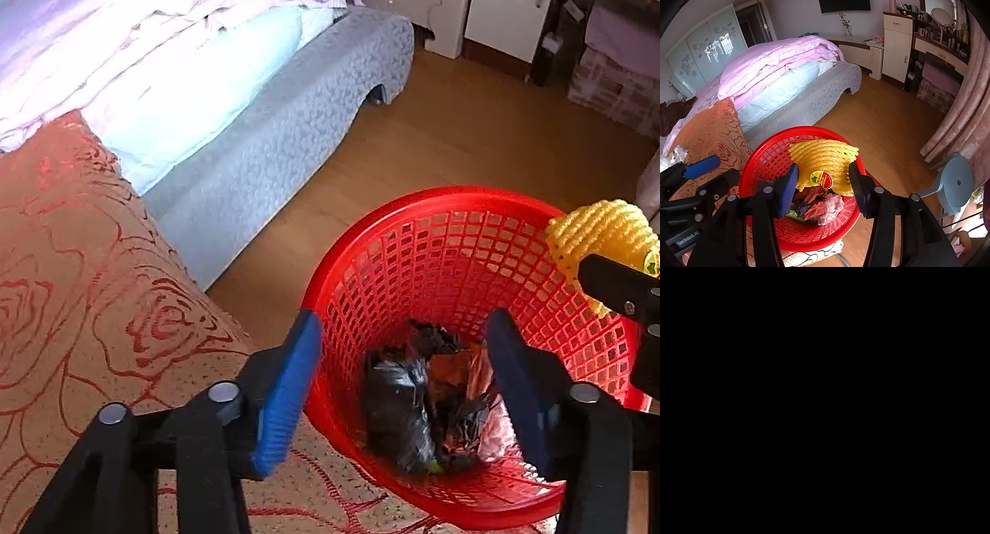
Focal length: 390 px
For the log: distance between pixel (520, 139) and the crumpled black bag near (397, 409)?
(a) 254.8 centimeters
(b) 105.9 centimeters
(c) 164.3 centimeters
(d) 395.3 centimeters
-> b
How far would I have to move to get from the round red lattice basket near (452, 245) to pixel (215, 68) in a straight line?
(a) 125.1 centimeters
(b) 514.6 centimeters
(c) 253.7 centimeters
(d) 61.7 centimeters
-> d
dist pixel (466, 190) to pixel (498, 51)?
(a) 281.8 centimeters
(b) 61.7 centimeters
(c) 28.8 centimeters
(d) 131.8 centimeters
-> d
